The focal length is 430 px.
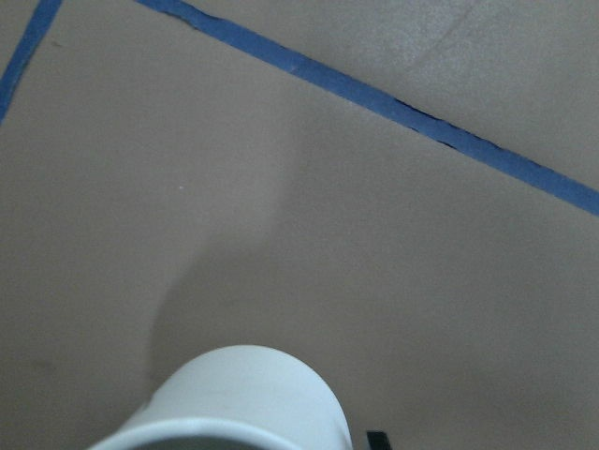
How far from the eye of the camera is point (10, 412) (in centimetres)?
18.8

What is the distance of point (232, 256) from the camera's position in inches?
7.43

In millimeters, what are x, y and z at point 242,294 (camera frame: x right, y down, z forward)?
(-25, 31, 188)

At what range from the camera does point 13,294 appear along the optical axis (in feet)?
0.618

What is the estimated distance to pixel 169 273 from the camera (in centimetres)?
18.9

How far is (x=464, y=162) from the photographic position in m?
0.189

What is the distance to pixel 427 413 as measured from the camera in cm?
18.8

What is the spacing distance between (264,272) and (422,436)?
0.099 m

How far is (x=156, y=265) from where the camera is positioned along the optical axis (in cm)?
18.9

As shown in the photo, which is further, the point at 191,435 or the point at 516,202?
the point at 516,202

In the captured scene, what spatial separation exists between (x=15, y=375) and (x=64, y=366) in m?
0.022

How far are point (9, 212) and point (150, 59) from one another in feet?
0.298

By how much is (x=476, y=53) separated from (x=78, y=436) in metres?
0.241

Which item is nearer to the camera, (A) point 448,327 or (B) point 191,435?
(B) point 191,435

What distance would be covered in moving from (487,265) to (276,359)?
0.099m

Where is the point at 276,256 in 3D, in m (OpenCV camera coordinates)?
(-0.011, 0.014, 0.189)

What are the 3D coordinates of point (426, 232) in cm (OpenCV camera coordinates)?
(5.5, 0.4, 18.9)

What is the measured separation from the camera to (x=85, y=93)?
0.189 metres

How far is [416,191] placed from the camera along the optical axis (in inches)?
7.44

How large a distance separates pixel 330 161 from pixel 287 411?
10.2cm
